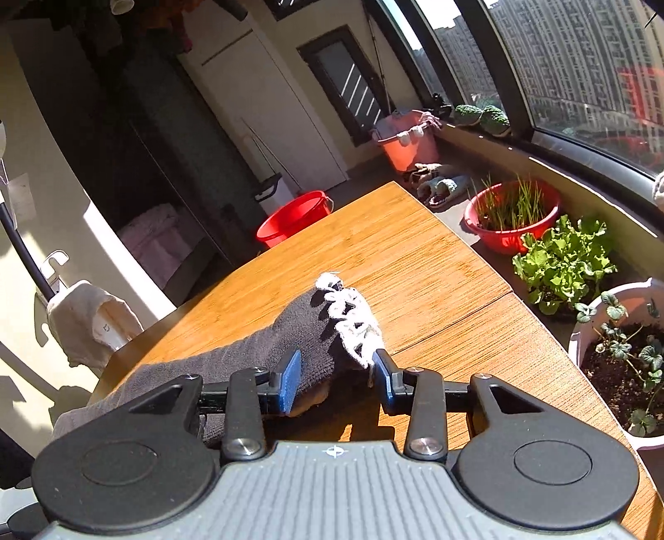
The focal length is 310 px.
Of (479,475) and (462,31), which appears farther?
(462,31)

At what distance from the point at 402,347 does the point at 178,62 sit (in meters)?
2.821

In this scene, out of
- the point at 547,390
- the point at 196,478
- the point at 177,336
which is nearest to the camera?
the point at 196,478

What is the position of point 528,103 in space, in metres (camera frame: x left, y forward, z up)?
(-0.722, 0.840, 0.670)

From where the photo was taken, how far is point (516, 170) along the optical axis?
1.028m

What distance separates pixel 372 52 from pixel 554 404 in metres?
2.554

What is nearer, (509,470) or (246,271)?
(509,470)

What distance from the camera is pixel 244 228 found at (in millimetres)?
2038

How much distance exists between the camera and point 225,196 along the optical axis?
2000 mm

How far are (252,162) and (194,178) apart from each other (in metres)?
0.851

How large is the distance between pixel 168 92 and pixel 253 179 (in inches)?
40.27

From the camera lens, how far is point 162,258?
185.0 centimetres

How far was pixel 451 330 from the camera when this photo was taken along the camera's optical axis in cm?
16.3

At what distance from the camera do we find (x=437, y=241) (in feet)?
0.768

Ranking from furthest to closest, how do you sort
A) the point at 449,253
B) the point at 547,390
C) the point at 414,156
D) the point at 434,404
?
the point at 414,156 > the point at 449,253 > the point at 547,390 > the point at 434,404

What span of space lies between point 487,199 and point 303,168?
171.5 cm

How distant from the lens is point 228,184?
2099 mm

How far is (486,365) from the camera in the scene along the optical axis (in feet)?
0.441

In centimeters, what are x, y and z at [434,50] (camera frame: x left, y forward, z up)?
(-55.6, 130.4, 129.9)

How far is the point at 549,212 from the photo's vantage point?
0.771m

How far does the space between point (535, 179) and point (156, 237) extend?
7.130 feet

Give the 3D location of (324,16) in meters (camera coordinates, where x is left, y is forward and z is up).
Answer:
(0.087, 1.711, 2.036)

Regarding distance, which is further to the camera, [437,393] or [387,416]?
[387,416]
